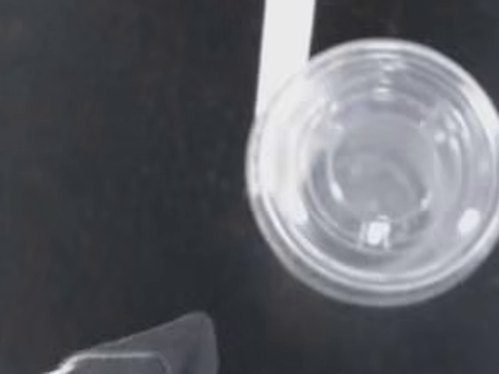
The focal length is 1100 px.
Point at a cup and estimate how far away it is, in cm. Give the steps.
Position in the image: (381, 172)
Edge pixels: (294, 74), (467, 276)
Size in the image = √((467 − 294)² + (276 − 74)²) = 266 px
Physical size ≈ 5.2 cm
Distance from the camera = focal length × physical size / size in the image = 1100 × 5.2 / 266 = 21.5 cm
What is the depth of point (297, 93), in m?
0.213
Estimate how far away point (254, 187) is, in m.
0.212
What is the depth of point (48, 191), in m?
0.209
